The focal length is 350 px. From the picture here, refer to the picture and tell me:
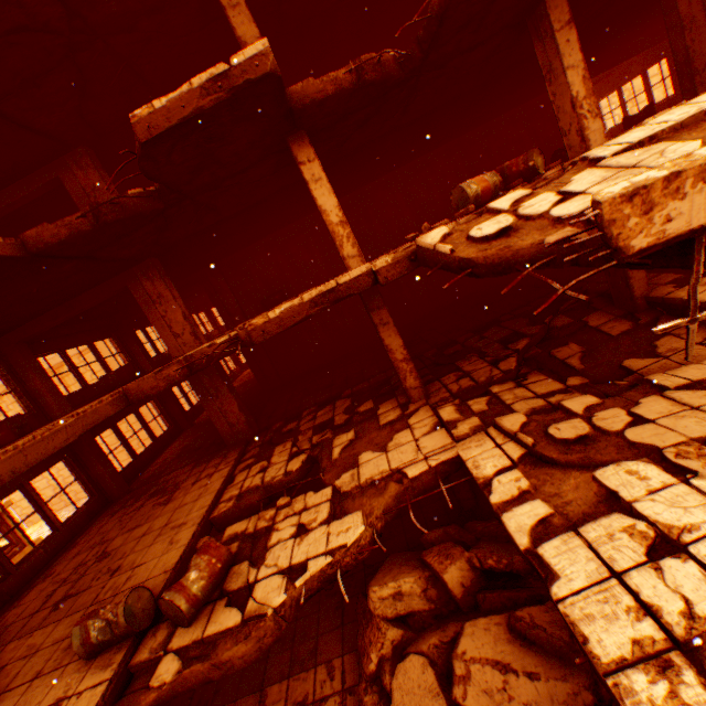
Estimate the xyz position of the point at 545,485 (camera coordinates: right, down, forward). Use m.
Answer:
(2.28, 1.57, 4.18)

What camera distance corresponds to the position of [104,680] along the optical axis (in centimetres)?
434

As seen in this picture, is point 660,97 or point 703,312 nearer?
point 703,312

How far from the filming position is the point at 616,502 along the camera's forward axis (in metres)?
3.60

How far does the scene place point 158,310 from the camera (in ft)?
31.9

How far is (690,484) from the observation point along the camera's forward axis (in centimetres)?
336

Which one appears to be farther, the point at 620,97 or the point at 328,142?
the point at 620,97

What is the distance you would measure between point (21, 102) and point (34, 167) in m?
2.37

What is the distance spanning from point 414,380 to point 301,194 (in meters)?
6.69

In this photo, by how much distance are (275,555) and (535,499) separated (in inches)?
143

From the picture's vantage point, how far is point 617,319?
7473 millimetres

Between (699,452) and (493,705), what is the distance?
365 centimetres

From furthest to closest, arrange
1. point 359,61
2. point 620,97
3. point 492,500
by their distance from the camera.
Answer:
point 620,97
point 359,61
point 492,500

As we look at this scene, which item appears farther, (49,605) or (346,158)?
(346,158)

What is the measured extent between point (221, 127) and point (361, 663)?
8.52 metres

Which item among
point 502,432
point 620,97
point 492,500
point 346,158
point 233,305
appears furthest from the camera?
point 620,97

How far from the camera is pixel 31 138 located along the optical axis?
305 inches

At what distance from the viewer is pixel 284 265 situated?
14383mm

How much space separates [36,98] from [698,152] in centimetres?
1023

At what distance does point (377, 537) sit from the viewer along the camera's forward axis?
501cm

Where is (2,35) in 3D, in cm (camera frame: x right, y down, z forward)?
(-546, -494, 550)

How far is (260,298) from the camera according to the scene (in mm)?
14641

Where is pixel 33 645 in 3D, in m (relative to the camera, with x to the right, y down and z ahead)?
(-5.18, 4.75, 5.73)
